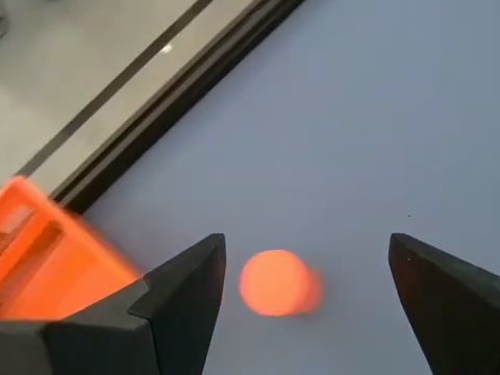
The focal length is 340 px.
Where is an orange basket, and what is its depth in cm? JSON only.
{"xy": [30, 267], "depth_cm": 24.5}
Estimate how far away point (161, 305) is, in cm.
6.2
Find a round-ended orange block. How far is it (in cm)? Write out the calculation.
Position in the image: (280, 282)
Edges: (281, 250), (281, 316)
Apparent size = 316 − 250 = 66 px
True size ≈ 2.9 cm
Distance from the camera = focal length × true size / apparent size = 340 × 2.9 / 66 = 14.9 cm
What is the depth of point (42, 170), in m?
1.435
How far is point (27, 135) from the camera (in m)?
1.544
